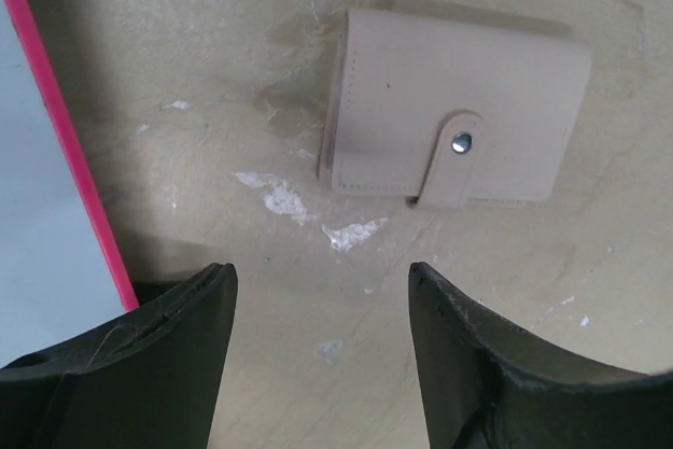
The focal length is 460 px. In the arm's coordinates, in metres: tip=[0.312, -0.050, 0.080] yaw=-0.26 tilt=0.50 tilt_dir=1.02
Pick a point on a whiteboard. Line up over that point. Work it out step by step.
Whiteboard: pixel (0, 286)
Spot straight below the gripper: (304, 197)
Error right in the image ≈ -0.107 m
Error up in the image ≈ -0.008 m
Image right, in the arm's axes = (cos(yaw), sin(yaw)) = (cos(-0.26), sin(-0.26)) = (0.966, -0.257)
Image up, in the arm's axes = (-sin(yaw), cos(yaw)) = (0.257, 0.966)
Move = error right × image right + error up × image up = -0.107 × (0.966, -0.257) + (-0.008) × (0.257, 0.966) = (-0.105, 0.020) m
Target = tip + move = (0.312, -0.050) + (-0.105, 0.020) = (0.207, -0.030) m
Length of the move = √((-0.105)² + 0.020²) = 0.107 m
Lined up before the move (within 0.02 m)? 0.107 ≥ 0.02, so no
